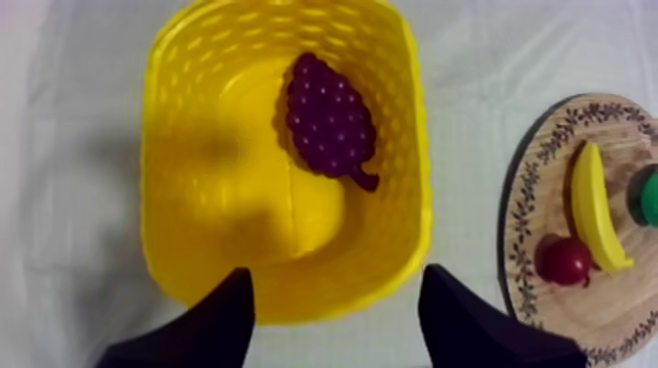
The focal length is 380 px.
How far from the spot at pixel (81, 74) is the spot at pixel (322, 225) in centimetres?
31 cm
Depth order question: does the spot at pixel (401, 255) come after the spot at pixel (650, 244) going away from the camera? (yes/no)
no
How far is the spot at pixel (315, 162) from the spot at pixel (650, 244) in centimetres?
43 cm
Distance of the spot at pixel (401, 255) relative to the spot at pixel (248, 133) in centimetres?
18 cm
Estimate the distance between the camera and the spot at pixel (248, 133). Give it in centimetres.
34 cm
